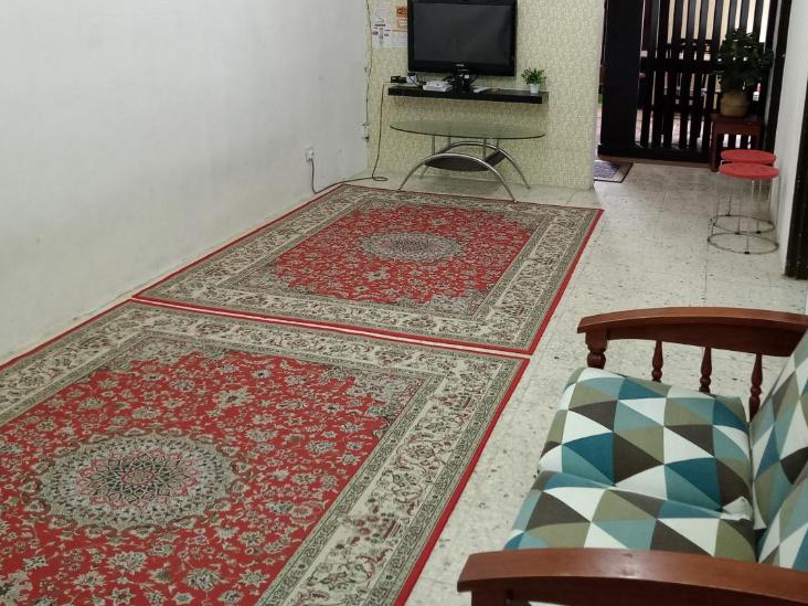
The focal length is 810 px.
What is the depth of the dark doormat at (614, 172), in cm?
635.5
